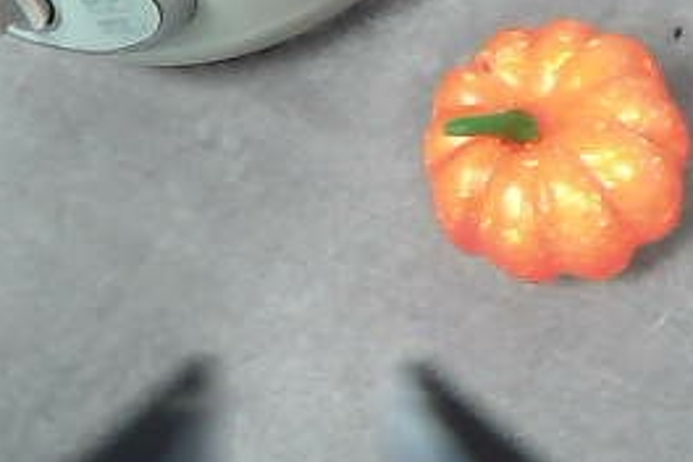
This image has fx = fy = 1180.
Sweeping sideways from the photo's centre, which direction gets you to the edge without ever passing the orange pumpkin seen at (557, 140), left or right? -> Left
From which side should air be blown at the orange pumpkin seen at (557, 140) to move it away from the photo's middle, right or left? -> Left
